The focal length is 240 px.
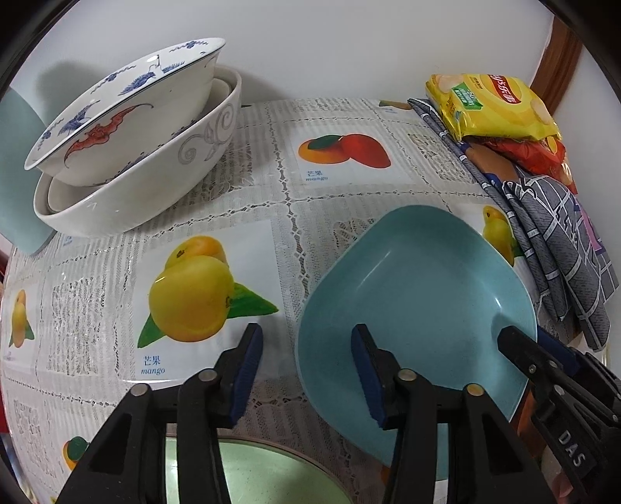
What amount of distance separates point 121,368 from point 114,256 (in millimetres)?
85

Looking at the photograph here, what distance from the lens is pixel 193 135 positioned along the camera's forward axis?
3.93 inches

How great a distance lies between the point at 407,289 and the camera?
0.13m

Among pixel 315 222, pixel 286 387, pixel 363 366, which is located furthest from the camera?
pixel 315 222

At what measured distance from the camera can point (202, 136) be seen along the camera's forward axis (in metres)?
0.11

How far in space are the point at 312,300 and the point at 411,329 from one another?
0.206 feet

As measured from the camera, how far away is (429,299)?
0.424 feet

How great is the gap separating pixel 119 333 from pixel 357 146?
244mm

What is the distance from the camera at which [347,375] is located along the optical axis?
0.366ft

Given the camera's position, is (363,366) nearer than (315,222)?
Yes

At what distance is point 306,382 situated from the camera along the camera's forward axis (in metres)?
0.09

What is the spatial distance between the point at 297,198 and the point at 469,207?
15.5 cm

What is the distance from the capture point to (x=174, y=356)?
0.11 m

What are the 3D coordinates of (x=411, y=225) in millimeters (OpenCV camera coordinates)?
(64, -27, 134)

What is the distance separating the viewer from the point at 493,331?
0.12 metres

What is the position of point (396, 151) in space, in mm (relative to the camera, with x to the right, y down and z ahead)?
(87, -116, 201)

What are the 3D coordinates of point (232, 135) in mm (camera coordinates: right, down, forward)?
(-52, -95, 143)

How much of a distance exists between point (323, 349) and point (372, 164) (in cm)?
15.8

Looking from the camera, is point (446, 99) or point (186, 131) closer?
point (186, 131)

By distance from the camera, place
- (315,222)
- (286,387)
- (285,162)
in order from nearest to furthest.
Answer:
(286,387) < (315,222) < (285,162)

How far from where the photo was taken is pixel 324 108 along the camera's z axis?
9.04 inches

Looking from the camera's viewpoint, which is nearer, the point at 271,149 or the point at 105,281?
the point at 105,281

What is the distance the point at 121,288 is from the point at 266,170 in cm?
14.1
